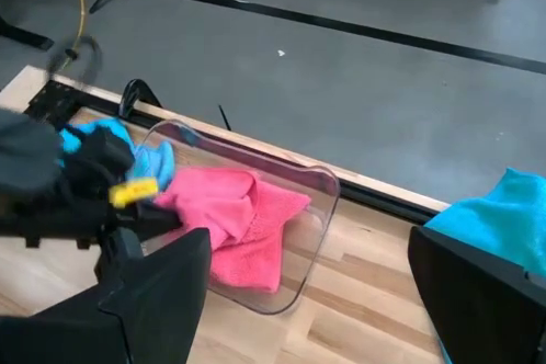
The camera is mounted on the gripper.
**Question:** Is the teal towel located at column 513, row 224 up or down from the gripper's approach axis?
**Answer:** It's down.

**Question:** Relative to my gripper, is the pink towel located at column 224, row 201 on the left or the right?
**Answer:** Left!

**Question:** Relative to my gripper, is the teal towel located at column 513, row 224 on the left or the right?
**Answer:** Right!

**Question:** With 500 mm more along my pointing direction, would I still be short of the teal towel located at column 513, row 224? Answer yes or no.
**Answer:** No.

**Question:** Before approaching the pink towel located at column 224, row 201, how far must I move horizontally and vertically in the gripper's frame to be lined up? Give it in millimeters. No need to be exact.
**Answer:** It's 80 mm left and 120 mm down.

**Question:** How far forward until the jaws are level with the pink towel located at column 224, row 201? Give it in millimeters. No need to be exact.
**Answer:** That'd be 304 mm.

